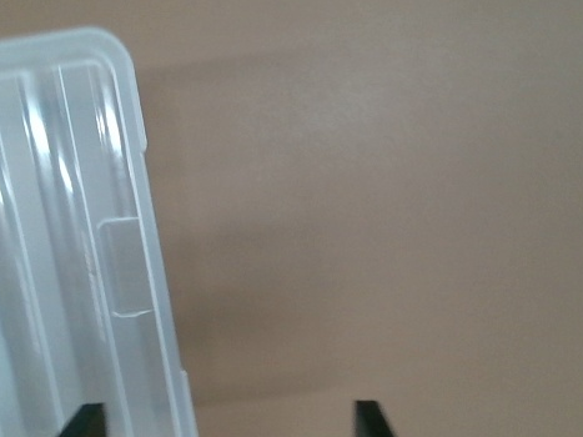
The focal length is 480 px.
How far away from the viewer does the surface at x=391, y=205 sit?
583 mm

How far is the surface at x=533, y=320 from me, looking through this camera?
608 mm

The surface at x=44, y=408 and the surface at x=453, y=270: distance?
475 mm

How far apart, point to point, are the surface at x=450, y=121 and the surface at x=232, y=260?
302 mm

